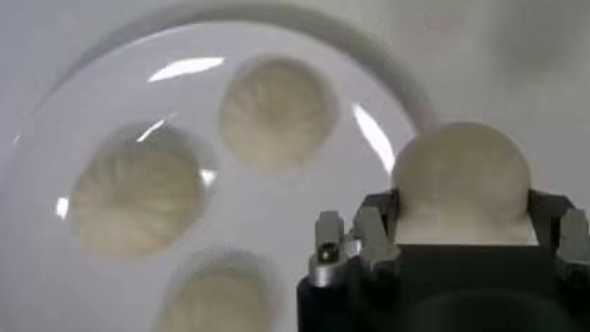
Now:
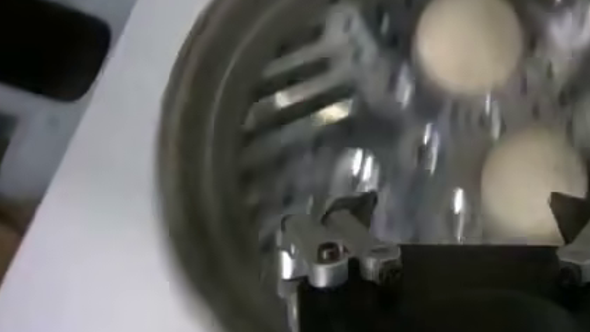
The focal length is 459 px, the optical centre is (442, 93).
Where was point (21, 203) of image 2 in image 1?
out of view
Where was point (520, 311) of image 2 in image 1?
on the gripper
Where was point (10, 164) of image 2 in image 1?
out of view
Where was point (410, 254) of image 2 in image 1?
on the gripper
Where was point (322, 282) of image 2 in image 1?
on the gripper
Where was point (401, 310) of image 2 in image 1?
on the gripper
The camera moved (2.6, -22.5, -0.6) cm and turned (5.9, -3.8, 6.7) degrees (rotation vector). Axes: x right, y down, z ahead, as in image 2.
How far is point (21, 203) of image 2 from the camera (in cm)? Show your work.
Same point in image 1: out of view, so can't triangulate
Depth by eye ~ 86.0 cm
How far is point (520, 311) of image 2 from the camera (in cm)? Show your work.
Same point in image 1: it moves with the camera, so can't triangulate
Depth by eye ~ 13.1 cm
